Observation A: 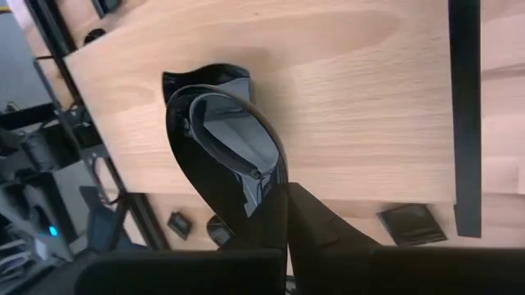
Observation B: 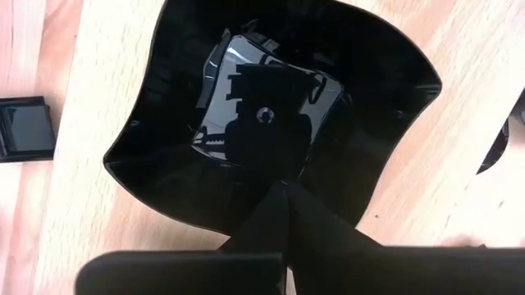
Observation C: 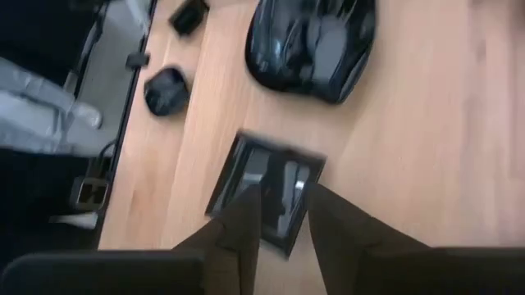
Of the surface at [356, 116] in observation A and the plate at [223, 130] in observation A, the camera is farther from the surface at [356, 116] in observation A.
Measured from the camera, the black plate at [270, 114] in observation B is 13.9 cm away.
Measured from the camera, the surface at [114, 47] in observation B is 11.1 cm away.
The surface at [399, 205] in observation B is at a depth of 12.9 cm.
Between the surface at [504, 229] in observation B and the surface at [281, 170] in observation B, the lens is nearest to the surface at [281, 170] in observation B.
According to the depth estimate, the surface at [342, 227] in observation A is 6.8 cm from the camera.
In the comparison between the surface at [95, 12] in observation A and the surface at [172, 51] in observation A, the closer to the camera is the surface at [172, 51] in observation A.
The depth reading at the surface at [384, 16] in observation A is 15.5 cm.
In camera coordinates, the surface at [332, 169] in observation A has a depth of 21.3 cm.
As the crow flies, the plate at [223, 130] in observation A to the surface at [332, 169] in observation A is 12.0 cm.
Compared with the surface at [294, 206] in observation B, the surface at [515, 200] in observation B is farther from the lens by 20.6 cm.
